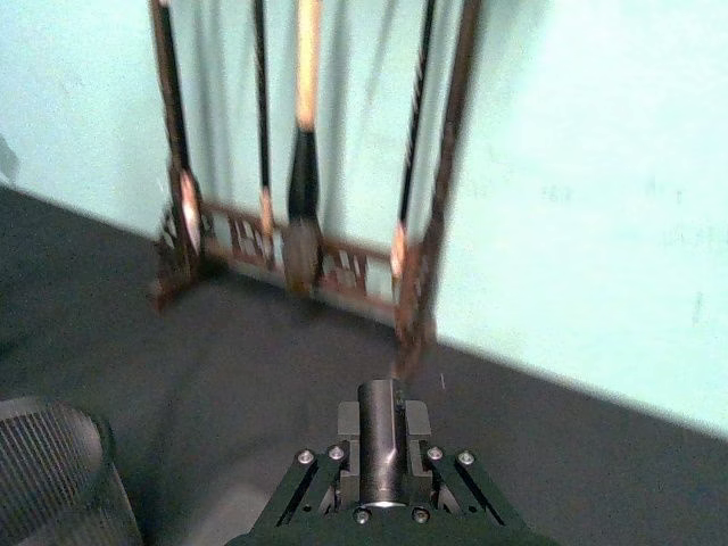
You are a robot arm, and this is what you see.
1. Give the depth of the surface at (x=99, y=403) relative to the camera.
13.4 in.
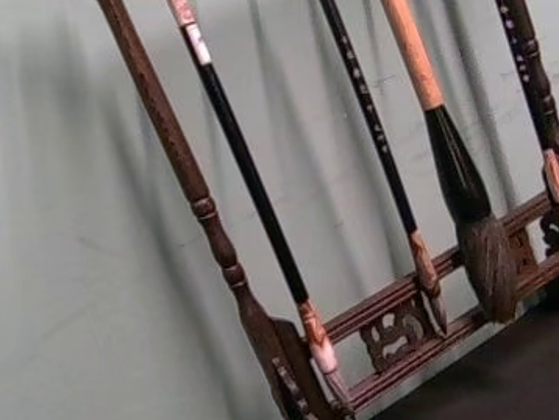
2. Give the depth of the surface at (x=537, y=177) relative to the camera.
23.7 in.
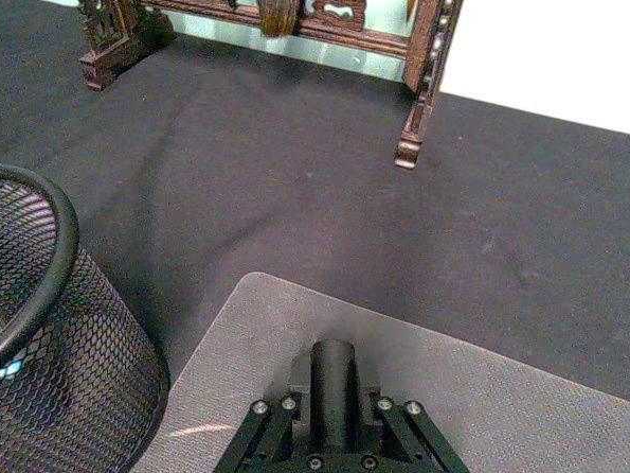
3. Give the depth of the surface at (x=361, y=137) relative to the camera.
11.6 in.
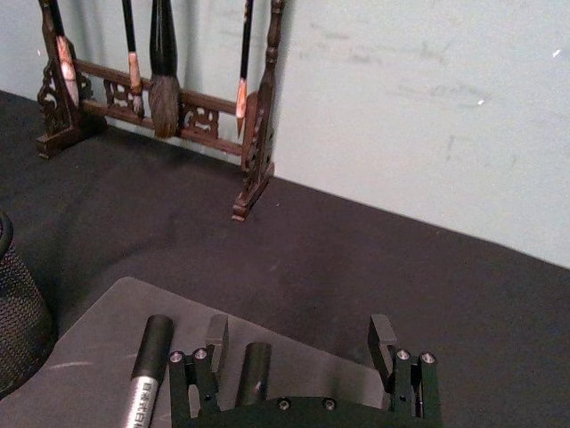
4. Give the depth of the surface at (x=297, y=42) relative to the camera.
13.8 in.
